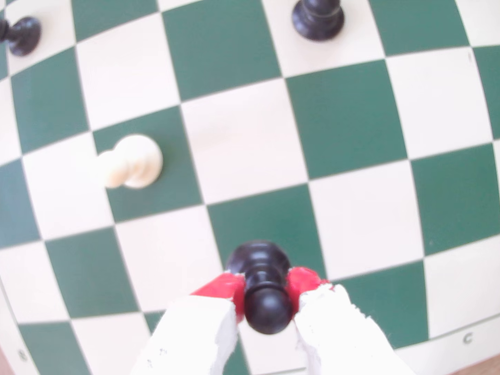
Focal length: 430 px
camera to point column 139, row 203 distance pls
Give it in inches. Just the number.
6.1

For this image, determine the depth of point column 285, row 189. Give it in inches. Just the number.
5.8

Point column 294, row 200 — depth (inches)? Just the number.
5.8

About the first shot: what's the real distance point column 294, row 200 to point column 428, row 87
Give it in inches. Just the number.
2.5

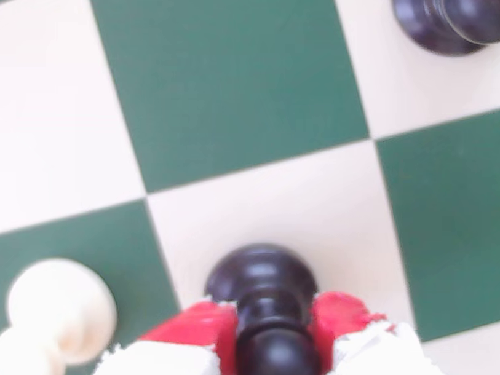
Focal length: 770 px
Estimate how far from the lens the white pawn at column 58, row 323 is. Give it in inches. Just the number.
4.5

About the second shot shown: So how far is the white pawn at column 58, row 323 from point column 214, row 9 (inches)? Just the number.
2.2

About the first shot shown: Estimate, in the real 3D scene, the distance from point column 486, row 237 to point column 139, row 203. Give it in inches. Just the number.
5.2

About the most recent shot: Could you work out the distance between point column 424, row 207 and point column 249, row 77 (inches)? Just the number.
1.4

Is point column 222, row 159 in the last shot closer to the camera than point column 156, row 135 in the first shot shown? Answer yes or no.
yes

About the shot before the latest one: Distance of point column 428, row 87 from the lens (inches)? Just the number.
5.4

